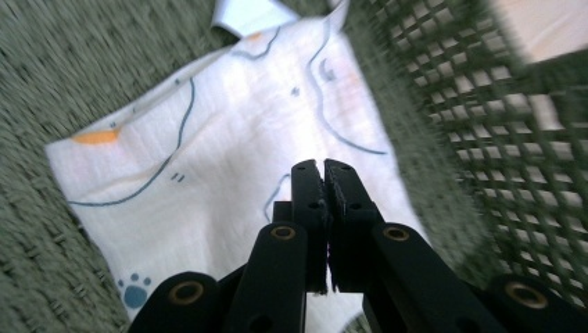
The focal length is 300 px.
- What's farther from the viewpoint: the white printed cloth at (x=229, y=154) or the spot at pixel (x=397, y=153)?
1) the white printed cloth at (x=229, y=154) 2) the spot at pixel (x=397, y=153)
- 2) the spot at pixel (x=397, y=153)
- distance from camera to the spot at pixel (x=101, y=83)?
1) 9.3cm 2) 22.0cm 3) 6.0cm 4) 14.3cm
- 4) 14.3cm
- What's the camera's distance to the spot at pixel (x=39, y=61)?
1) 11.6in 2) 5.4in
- 2) 5.4in
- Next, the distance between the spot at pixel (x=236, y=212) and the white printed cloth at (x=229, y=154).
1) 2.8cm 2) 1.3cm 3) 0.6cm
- 1) 2.8cm
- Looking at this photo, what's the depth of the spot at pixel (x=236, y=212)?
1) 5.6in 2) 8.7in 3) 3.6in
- 1) 5.6in
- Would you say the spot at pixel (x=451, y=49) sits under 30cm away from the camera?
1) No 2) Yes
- 2) Yes
